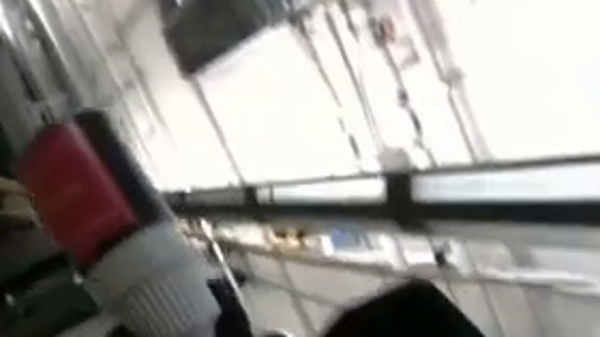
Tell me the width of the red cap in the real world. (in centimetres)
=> 1.4
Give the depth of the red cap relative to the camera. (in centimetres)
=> 10.9
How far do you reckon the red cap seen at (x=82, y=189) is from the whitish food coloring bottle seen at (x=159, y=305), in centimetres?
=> 2.2
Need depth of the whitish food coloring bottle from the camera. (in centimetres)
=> 10.9
